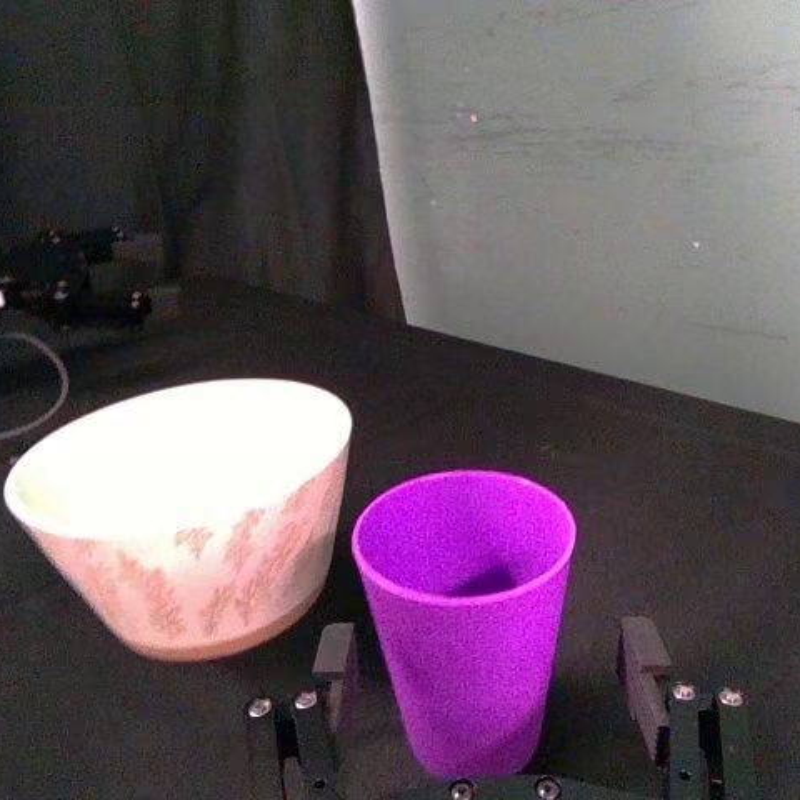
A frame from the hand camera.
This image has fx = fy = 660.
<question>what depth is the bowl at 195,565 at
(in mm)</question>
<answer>218</answer>
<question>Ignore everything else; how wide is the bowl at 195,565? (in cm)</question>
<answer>10.6</answer>
